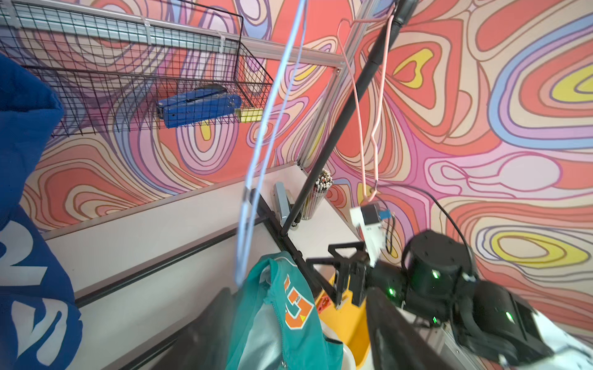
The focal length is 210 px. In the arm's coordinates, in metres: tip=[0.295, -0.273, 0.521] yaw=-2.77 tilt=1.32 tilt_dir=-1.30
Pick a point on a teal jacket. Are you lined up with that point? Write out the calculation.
Teal jacket: pixel (309, 351)
Going straight down, the gripper lands: below the image
Gap right in the image ~ 0.151 m
Gap up in the image ~ 0.046 m
Image right, in the arm's axes = (cos(yaw), sin(yaw)) = (cos(-2.77), sin(-2.77)) = (-0.932, -0.363)
Image up, in the arm's axes = (-sin(yaw), cos(yaw)) = (0.363, -0.932)
Move = gap right * image right + gap up * image up = 0.151 * (-0.932, -0.363) + 0.046 * (0.363, -0.932) = (-0.124, -0.098) m
Target = tip + move = (0.295, -0.273) + (-0.124, -0.098) = (0.171, -0.371) m
Distance to move = sqrt((-0.124)**2 + (-0.098)**2) = 0.158 m
Lined up (within 0.02 m)? 0.158 >= 0.02, so no
